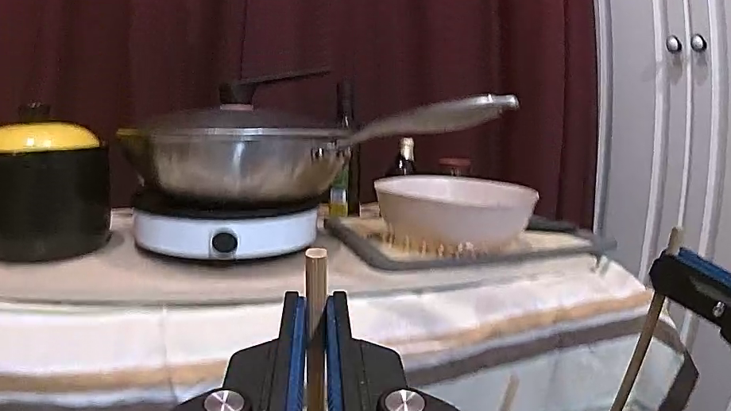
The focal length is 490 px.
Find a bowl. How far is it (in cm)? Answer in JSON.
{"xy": [436, 209], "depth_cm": 59.2}
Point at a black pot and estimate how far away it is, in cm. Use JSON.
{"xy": [39, 173], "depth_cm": 53.8}
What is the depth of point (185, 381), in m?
0.437
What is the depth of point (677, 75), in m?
0.830
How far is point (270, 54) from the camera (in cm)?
94.5
